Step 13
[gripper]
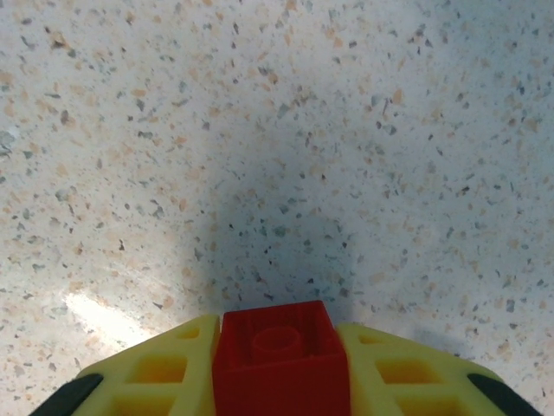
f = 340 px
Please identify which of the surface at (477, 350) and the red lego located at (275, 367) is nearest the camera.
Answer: The red lego located at (275, 367) sits closer.
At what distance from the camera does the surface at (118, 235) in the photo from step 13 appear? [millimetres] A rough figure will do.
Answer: The depth is 100 millimetres.
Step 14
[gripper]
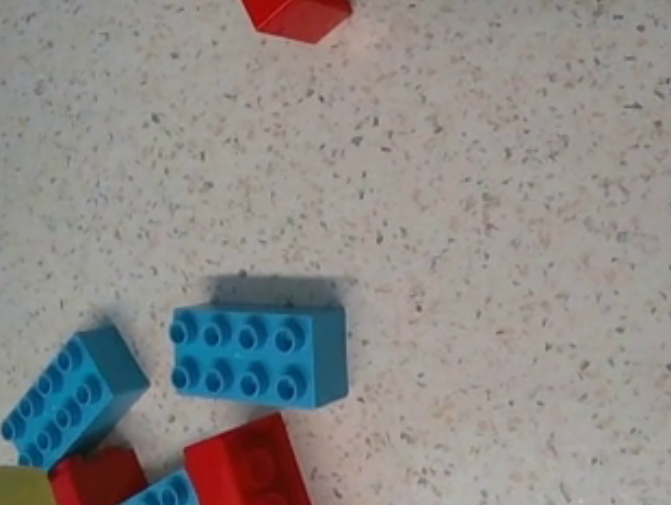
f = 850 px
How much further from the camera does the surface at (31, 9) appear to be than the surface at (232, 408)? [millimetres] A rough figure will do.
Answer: 55 millimetres farther.
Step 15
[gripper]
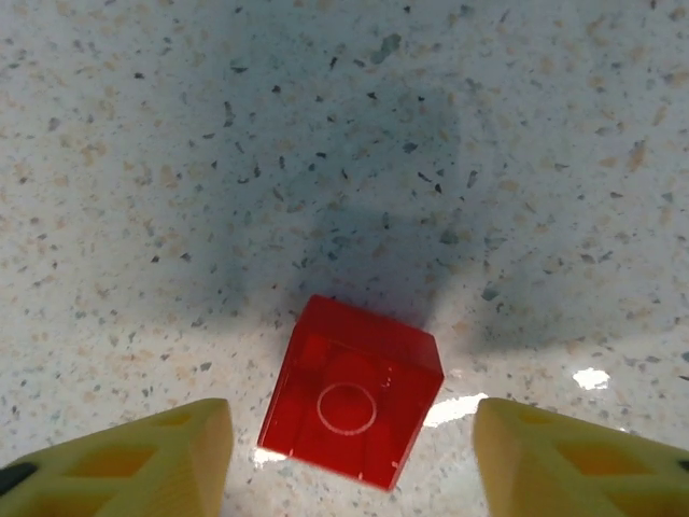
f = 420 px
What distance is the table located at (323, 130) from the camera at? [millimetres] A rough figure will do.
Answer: Roughly 97 millimetres from the viewpoint.
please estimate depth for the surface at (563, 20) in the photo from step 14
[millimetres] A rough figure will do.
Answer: Roughly 246 millimetres.
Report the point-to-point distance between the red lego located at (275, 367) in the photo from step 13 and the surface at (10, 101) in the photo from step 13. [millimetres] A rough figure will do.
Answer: Around 99 millimetres.
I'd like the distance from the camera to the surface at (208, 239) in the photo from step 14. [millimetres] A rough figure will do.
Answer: Its depth is about 336 millimetres.
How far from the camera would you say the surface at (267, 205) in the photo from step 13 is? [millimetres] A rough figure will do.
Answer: 103 millimetres or so.
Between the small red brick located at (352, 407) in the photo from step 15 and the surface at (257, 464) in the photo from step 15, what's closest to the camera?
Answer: Closer: the small red brick located at (352, 407) in the photo from step 15
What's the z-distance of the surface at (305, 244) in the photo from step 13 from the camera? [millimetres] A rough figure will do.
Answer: 106 millimetres from the camera.
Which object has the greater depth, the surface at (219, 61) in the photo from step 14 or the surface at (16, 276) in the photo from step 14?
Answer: The surface at (16, 276) in the photo from step 14 is further away.
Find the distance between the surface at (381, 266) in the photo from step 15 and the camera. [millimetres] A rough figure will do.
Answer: Looks like 104 millimetres.
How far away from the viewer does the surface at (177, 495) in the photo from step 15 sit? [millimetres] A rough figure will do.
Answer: 67 millimetres.
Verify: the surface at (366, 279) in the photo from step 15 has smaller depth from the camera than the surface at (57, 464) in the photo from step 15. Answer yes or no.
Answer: No.
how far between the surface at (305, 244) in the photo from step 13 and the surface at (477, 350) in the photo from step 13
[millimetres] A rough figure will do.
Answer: Estimated: 73 millimetres.
